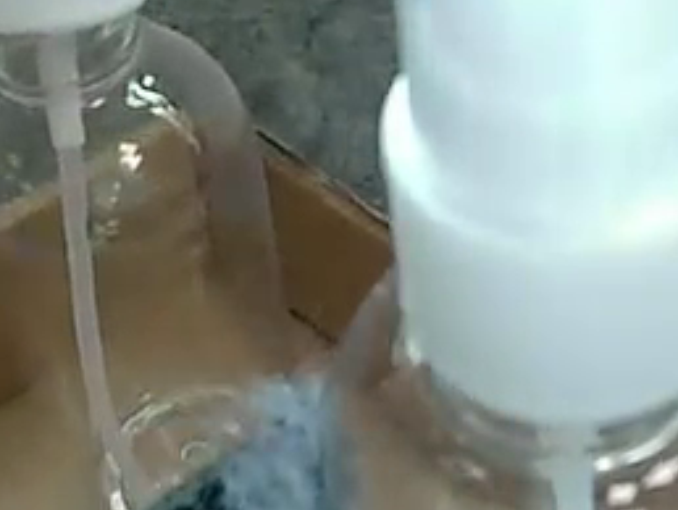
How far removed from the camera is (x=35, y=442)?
233 millimetres

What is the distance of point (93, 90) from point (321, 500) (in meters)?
0.065

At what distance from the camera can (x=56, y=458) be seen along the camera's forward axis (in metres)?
0.231

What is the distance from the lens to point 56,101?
151 mm

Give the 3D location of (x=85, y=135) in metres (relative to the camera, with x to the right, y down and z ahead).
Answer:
(-0.032, -0.015, 0.153)

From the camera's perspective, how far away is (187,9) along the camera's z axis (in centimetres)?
33.8

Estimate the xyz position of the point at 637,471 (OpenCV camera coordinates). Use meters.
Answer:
(0.024, 0.018, 0.096)

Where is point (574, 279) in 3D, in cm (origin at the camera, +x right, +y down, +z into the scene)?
(1.6, 0.2, 8.0)

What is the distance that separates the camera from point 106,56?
0.149 metres

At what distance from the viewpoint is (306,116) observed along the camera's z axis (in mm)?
300

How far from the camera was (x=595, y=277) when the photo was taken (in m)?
0.080

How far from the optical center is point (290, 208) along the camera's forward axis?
228 millimetres

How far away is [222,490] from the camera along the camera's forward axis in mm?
114

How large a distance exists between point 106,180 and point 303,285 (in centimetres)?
8.3
